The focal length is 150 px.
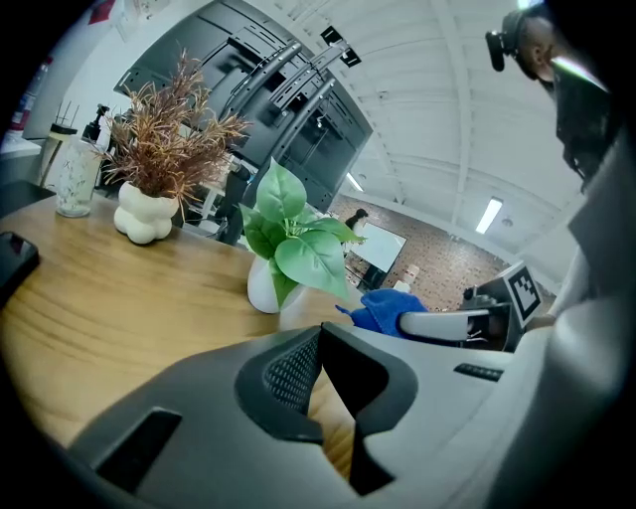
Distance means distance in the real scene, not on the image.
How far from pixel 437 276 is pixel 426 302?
0.61m

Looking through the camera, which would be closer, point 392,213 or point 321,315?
point 321,315

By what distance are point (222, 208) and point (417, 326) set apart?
77.53 inches

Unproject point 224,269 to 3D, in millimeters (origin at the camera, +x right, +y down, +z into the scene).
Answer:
(-184, 29, 261)

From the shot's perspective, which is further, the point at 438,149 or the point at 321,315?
the point at 438,149

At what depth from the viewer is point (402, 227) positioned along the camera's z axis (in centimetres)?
332.7

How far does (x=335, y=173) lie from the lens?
76.5cm

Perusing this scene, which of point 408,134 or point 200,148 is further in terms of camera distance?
point 408,134

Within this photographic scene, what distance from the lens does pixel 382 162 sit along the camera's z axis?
2403 millimetres

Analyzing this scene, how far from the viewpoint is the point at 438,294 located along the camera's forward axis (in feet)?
8.78

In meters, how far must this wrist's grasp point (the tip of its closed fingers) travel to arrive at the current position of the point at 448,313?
0.12

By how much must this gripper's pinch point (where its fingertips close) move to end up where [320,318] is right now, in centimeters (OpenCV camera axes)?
(-0.6, 8.2, 19.4)

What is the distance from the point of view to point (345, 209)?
4.12 meters

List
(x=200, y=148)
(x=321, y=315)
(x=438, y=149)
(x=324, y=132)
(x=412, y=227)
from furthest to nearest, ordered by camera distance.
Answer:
(x=412, y=227), (x=438, y=149), (x=324, y=132), (x=321, y=315), (x=200, y=148)

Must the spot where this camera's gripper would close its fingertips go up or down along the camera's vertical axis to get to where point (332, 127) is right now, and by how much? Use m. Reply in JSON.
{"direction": "up", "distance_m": 0.625}

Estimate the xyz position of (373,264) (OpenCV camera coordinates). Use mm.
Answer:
(1238, 237, 3354)

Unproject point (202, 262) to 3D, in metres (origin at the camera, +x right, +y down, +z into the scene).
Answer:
(-0.213, 0.015, 0.233)

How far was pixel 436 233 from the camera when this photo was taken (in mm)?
2934

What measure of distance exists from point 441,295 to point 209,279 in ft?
12.45

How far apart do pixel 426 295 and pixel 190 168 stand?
12.390 feet

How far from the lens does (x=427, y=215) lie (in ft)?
10.15

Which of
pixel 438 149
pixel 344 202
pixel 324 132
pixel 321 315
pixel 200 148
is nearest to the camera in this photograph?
pixel 200 148

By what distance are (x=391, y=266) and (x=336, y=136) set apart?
3063mm

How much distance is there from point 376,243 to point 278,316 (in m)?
3.45

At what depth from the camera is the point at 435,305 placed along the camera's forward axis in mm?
2663

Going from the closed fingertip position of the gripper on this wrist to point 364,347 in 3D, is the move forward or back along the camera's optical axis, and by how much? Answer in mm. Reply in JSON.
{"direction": "back", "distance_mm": 41}

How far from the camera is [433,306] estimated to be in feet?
8.79
